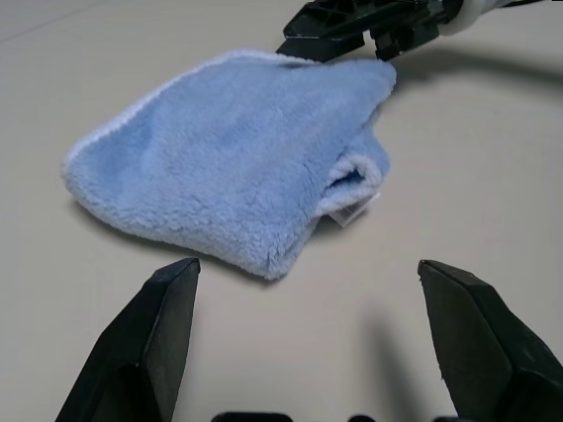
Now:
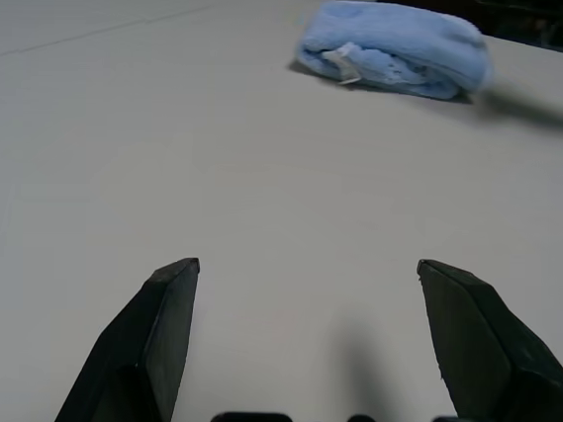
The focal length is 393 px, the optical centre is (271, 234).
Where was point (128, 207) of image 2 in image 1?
[67, 202]
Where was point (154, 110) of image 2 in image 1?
[76, 101]
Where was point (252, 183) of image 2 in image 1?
hidden
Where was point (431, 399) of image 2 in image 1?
[387, 311]
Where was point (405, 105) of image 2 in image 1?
hidden
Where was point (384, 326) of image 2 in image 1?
[335, 257]
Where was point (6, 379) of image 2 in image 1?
out of view
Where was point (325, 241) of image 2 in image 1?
hidden
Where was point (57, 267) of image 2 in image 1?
[8, 275]
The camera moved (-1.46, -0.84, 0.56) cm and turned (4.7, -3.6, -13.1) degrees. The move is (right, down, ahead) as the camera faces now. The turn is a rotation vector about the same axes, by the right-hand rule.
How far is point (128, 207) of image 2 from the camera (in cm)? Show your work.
Match in image 1: (67, 202)
Lens distortion: small
Without the rotation = (67, 202) rotated by (-4.7, 3.6, 13.1) degrees = (107, 194)
Shift in x = 107 - 128 = -21 px
Pixels from centre = 107 - 271 = -164 px
Depth = (focal length × move right - pixels from centre × move ahead) / shift = (393 × (-1.46) - (-164) × 0.56) / (-21) = (-573.78 - (-91.84)) / (-21) = -481.94 / (-21) = 22.9 cm
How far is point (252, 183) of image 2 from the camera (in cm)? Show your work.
Match in image 1: hidden, so can't triangulate
Estimated depth ≈ 25.5 cm
